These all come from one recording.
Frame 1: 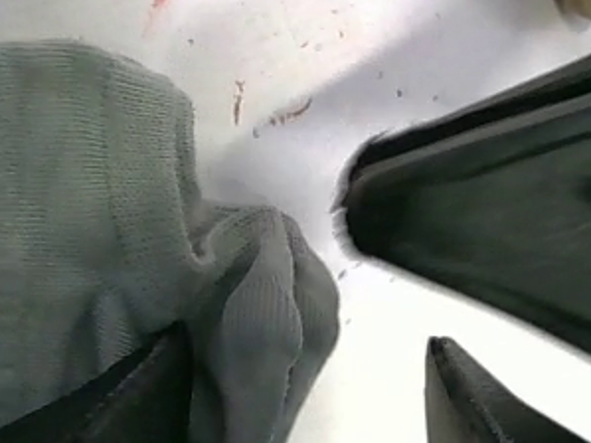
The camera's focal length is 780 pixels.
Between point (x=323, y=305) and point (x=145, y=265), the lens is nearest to point (x=145, y=265).
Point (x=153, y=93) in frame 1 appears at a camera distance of 13.4 centimeters.
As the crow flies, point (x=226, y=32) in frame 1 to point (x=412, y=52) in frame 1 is 6.3 centimeters.
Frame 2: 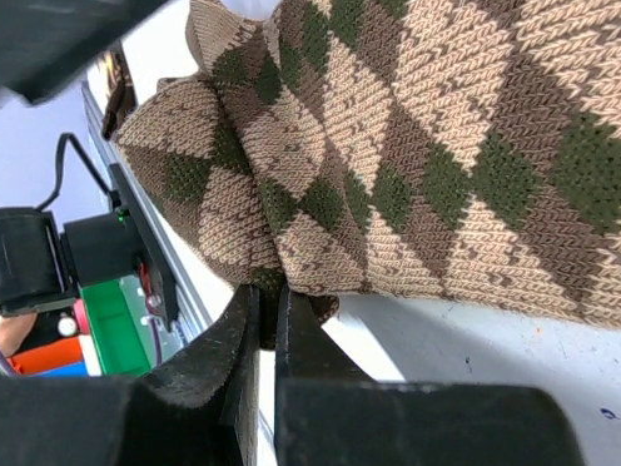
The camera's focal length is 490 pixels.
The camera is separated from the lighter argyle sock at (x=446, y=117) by 8.5 centimeters.
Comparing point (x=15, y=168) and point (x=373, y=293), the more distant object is point (x=15, y=168).
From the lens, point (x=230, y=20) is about 14.0 centimeters away.
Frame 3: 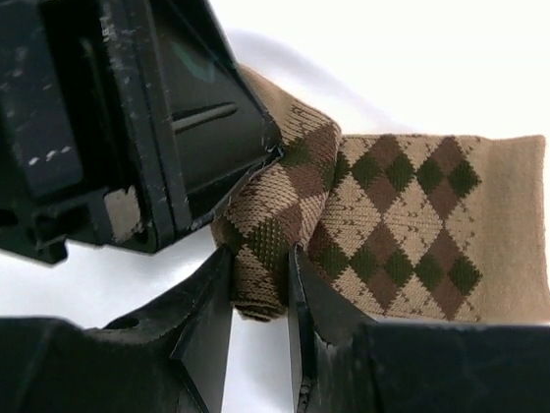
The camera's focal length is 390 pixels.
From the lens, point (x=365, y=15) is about 17.7 centimeters away.
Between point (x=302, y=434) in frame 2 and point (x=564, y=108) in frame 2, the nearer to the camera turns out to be point (x=302, y=434) in frame 2.
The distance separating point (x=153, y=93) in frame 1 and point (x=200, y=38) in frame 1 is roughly 2.4 centimeters.
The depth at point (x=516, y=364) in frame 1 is 27.4 centimeters.
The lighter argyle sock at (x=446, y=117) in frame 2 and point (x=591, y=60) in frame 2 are 2.6 centimeters apart.
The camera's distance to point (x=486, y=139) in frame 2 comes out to 8.0 centimeters.
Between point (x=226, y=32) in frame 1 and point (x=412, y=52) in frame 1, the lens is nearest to point (x=226, y=32) in frame 1.
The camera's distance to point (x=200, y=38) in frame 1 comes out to 15.3 centimeters.
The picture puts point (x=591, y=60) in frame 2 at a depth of 6.2 centimeters.
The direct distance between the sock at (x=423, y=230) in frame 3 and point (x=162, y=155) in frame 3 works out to 12.5 centimeters.
